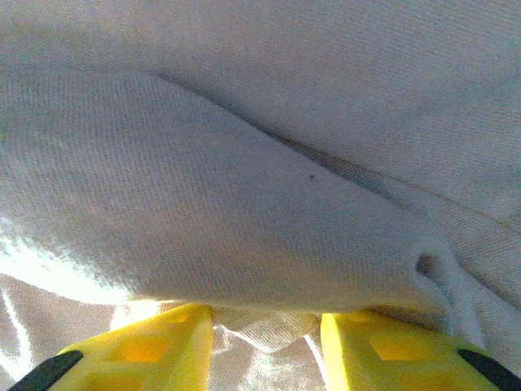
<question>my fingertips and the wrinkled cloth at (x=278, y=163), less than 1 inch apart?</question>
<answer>no</answer>
